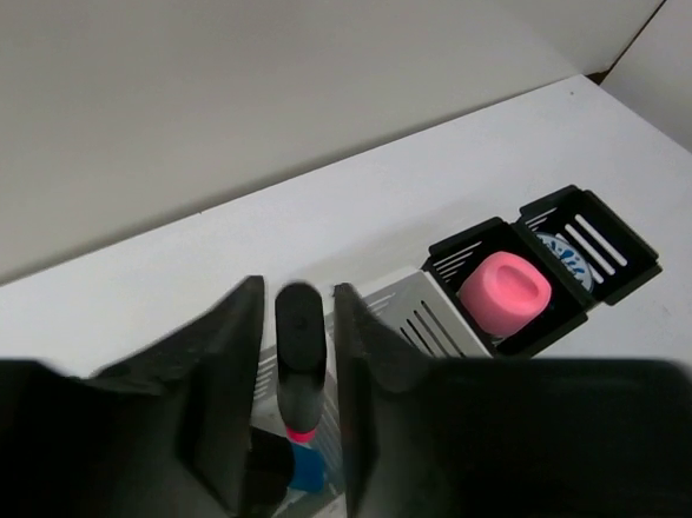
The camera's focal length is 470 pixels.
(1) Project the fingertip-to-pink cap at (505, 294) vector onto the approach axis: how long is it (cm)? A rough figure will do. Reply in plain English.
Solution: About 6 centimeters, forward only.
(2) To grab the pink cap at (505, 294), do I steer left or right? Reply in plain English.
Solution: The answer is right.
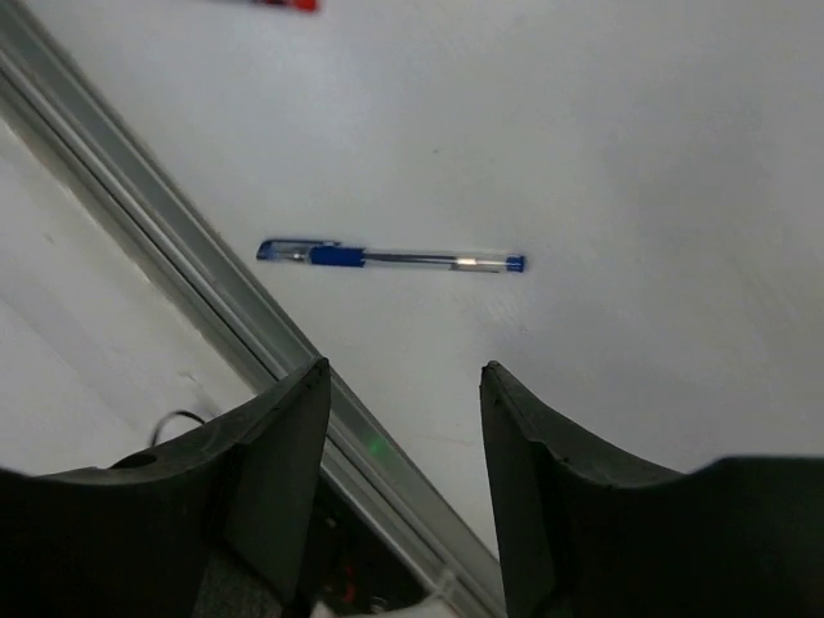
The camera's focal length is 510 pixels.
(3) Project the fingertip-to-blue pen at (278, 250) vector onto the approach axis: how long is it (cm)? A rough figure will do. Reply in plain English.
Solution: About 12 centimeters, forward only.
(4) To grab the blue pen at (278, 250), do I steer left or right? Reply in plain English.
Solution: The answer is left.
